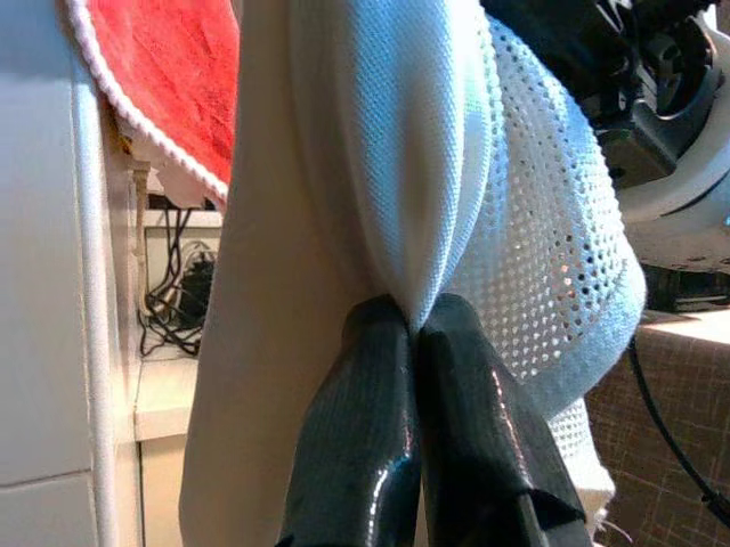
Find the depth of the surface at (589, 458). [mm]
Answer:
118mm
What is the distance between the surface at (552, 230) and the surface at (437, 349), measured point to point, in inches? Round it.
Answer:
2in
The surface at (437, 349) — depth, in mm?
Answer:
75mm
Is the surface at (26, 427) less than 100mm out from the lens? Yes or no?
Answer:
no
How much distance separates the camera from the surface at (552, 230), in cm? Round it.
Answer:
10cm
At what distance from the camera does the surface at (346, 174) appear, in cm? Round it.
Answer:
8cm
